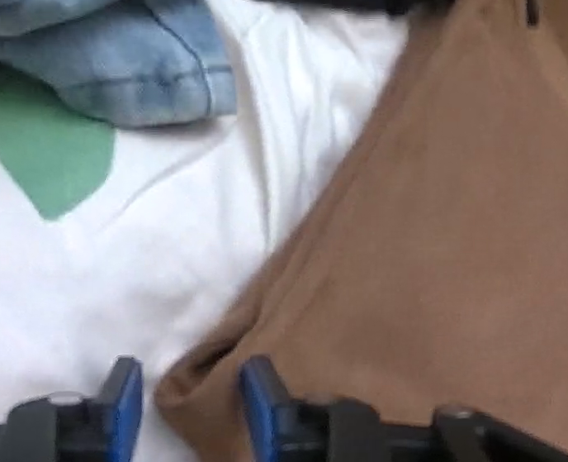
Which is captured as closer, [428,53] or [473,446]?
[473,446]

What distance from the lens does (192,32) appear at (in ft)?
0.68

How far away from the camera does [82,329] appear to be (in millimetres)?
171

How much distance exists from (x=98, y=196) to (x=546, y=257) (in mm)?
244

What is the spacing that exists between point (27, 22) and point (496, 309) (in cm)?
23.0

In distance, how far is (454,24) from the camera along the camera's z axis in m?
0.29

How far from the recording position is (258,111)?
23.0 cm

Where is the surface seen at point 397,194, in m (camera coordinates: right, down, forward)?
(0.049, -0.015, 0.259)

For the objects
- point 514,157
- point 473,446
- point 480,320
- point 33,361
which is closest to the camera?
point 473,446

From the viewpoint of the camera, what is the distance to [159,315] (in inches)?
7.35

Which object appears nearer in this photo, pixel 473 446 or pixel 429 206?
pixel 473 446

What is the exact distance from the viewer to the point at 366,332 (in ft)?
0.73

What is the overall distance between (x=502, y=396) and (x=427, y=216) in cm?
8.7

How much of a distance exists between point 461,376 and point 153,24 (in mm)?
183

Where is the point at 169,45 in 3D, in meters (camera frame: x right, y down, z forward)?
(-0.038, -0.063, 0.199)

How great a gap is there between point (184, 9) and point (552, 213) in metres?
0.24

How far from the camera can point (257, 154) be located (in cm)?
22.7

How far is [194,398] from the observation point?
16.1 centimetres

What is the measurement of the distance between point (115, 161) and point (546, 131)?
280mm

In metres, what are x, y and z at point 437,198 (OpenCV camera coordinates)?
(0.071, -0.014, 0.275)

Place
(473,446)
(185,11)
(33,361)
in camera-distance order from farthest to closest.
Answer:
(185,11), (33,361), (473,446)

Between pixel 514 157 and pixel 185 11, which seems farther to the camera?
pixel 514 157

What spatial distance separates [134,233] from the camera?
189 mm
